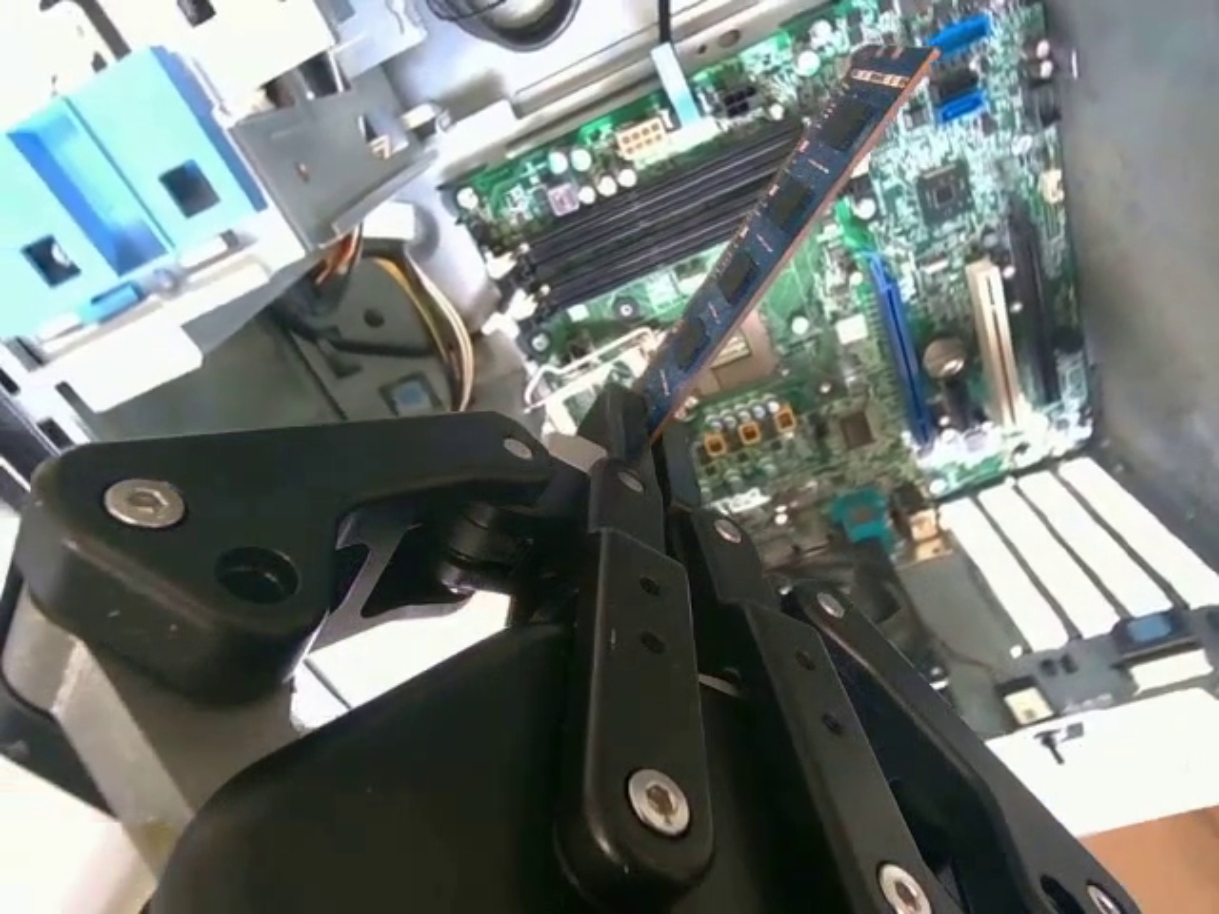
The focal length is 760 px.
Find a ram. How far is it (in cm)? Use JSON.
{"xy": [781, 219], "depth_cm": 14.1}
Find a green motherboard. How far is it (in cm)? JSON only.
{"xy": [951, 208], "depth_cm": 32.7}
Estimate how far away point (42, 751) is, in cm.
7.4
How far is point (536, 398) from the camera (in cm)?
35.2
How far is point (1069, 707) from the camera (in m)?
0.272
